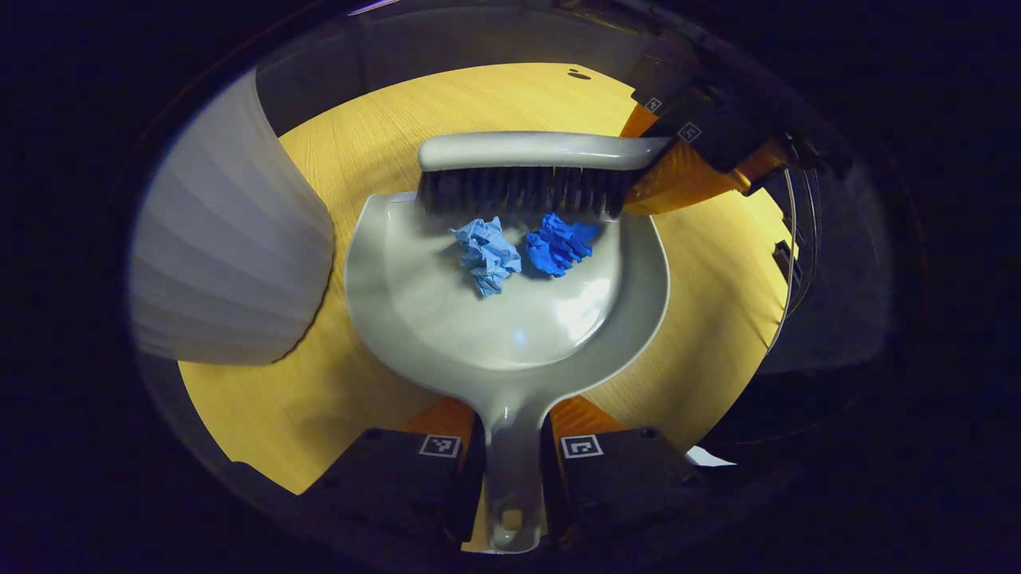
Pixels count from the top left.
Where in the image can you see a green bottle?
Not visible.
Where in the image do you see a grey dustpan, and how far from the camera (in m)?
(447,319), 0.147 metres
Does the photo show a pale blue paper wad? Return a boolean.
True
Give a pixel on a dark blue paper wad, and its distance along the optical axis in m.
(557,243), 0.139 metres
